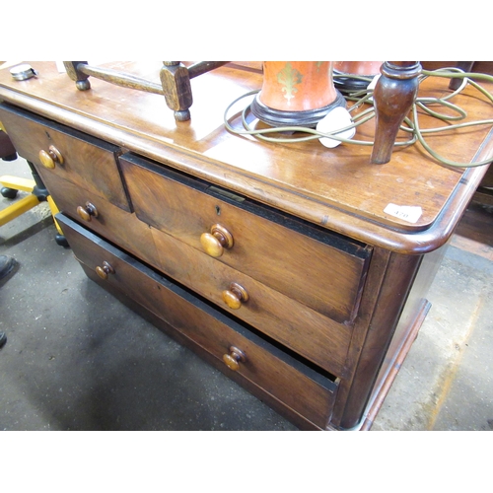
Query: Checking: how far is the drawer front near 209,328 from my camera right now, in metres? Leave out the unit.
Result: 1.156
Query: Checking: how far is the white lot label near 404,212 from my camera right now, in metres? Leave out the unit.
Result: 0.697
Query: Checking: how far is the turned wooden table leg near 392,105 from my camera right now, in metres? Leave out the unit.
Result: 0.689
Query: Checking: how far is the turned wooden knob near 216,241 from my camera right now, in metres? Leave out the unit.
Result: 0.848
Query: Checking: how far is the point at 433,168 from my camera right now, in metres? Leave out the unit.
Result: 0.762
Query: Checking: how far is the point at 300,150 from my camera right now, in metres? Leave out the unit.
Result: 0.822
